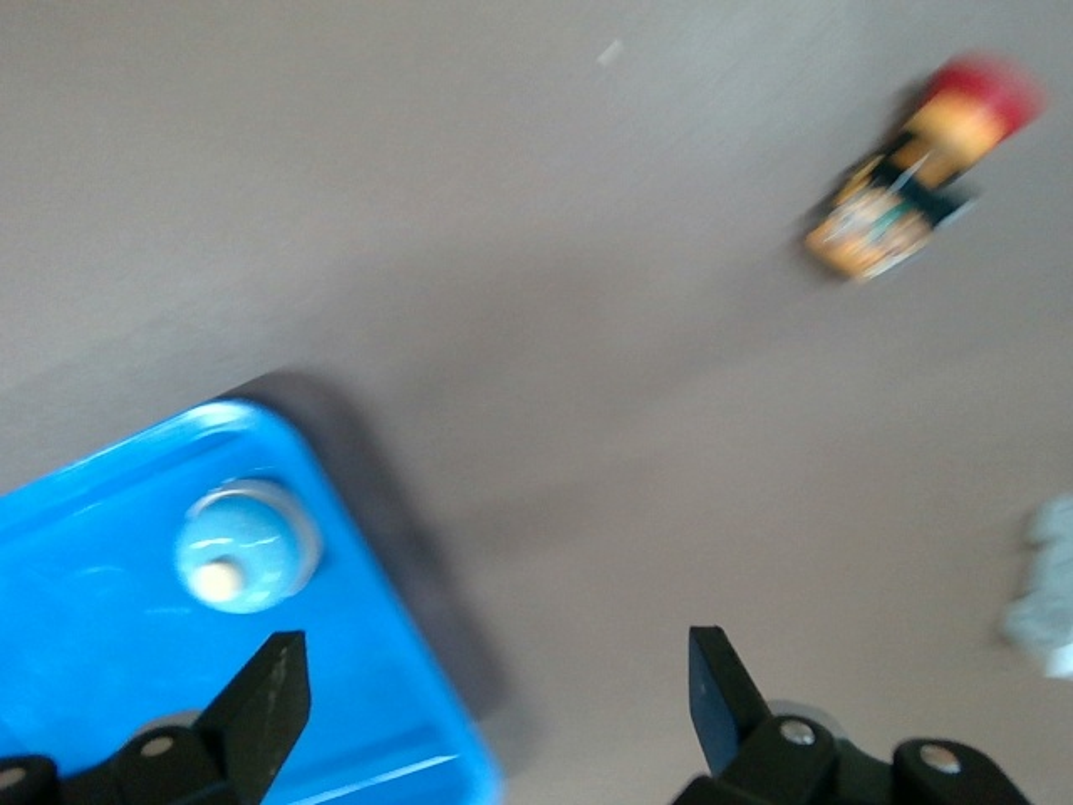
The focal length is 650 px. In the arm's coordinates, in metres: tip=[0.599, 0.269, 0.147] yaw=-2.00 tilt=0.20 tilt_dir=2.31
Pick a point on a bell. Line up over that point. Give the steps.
Bell: at (247, 547)
Spot straight below the gripper: (539, 438)
Error right in the picture ≈ -0.130 m
Error up in the picture ≈ -0.042 m
Picture right, in the arm's axes = (cos(yaw), sin(yaw)) = (cos(-2.00), sin(-2.00)) = (-0.416, -0.909)
Picture up, in the arm's axes = (-sin(yaw), cos(yaw)) = (0.909, -0.416)
Move = error right × picture right + error up × picture up = -0.130 × (-0.416, -0.909) + (-0.042) × (0.909, -0.416) = (0.016, 0.136) m
Goal = tip + move = (0.599, 0.269) + (0.016, 0.136) = (0.615, 0.405) m
Length of the move = √(0.016² + 0.136²) = 0.137 m
Already lined up (within 0.02 m)? 0.137 ≥ 0.02, so no
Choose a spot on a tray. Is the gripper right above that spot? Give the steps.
Tray: at (101, 705)
Spot straight below the gripper: (539, 438)
Error right in the picture ≈ -0.250 m
Error up in the picture ≈ -0.164 m
Picture right, in the arm's axes = (cos(yaw), sin(yaw)) = (cos(-2.00), sin(-2.00)) = (-0.416, -0.909)
Picture up, in the arm's axes = (-sin(yaw), cos(yaw)) = (0.909, -0.416)
Move = error right × picture right + error up × picture up = -0.250 × (-0.416, -0.909) + (-0.164) × (0.909, -0.416) = (-0.045, 0.295) m
Goal = tip + move = (0.599, 0.269) + (-0.045, 0.295) = (0.554, 0.564) m
Length of the move = √((-0.045)² + 0.295²) = 0.298 m
Lined up (within 0.02 m)? 0.298 ≥ 0.02, so no
